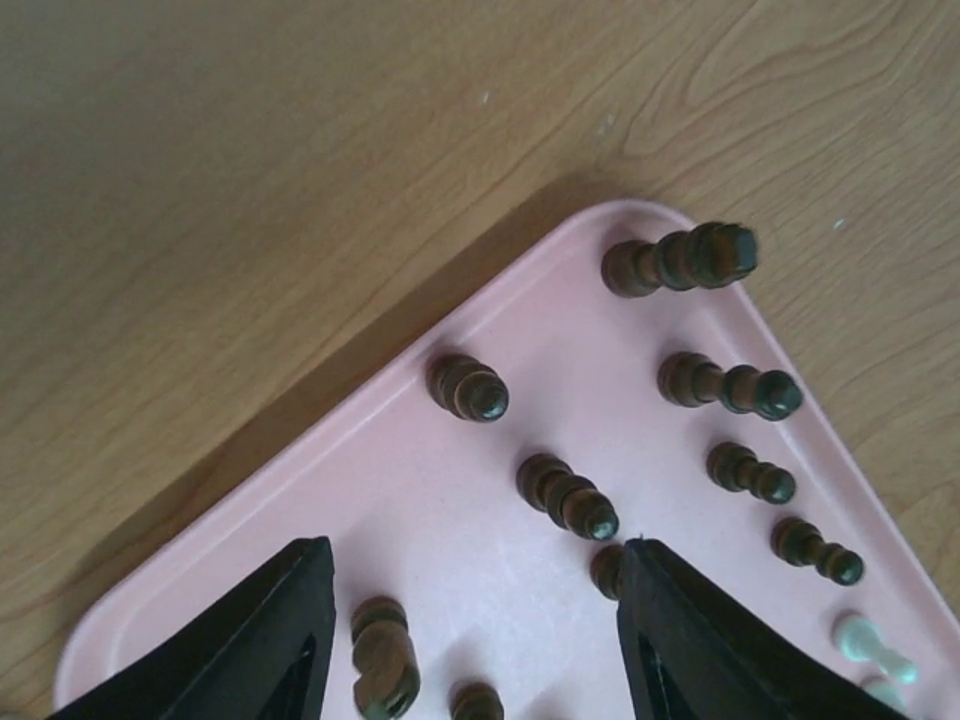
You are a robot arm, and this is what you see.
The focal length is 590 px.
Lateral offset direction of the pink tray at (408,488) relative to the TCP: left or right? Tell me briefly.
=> Confirmed: left.
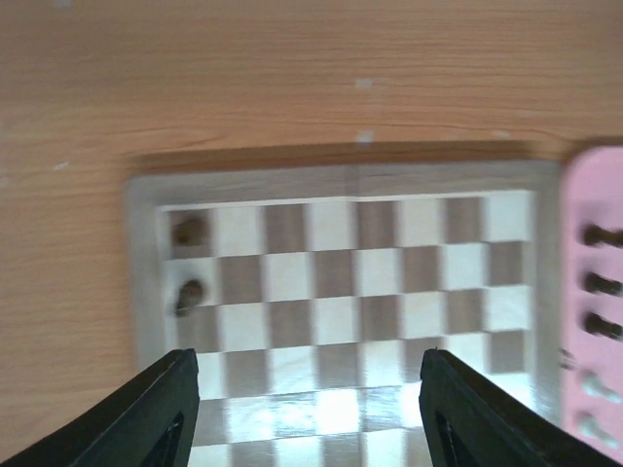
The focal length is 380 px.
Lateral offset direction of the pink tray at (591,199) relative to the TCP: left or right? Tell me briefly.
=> Confirmed: right.
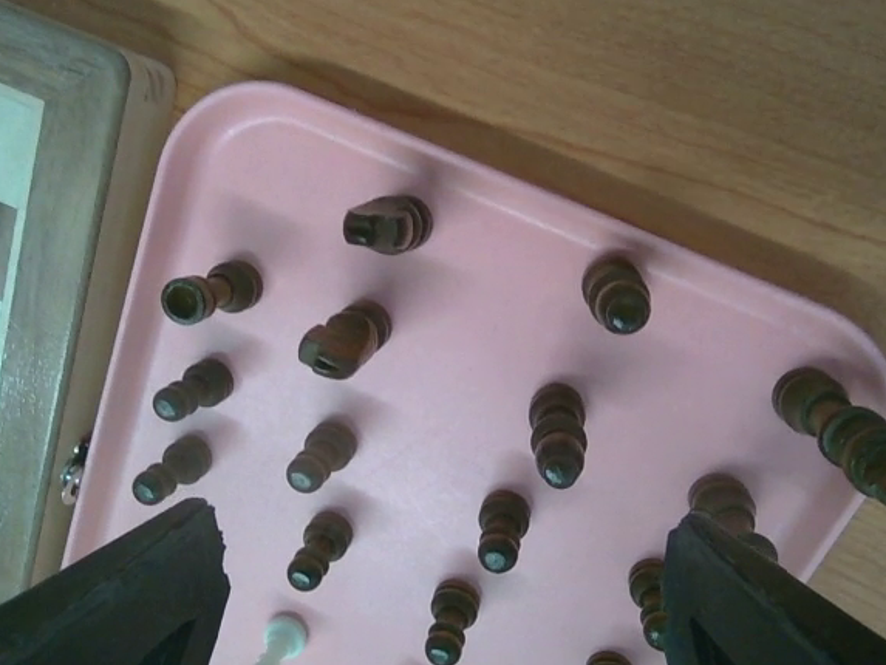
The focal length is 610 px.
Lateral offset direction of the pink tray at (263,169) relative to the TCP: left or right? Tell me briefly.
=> Confirmed: left.
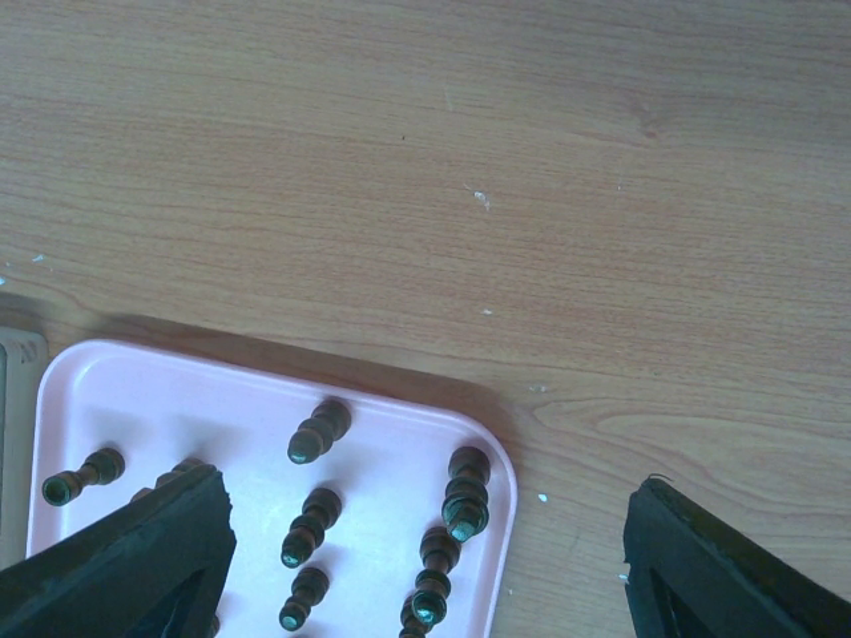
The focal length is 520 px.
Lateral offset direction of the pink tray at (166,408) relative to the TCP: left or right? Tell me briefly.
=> Confirmed: left.
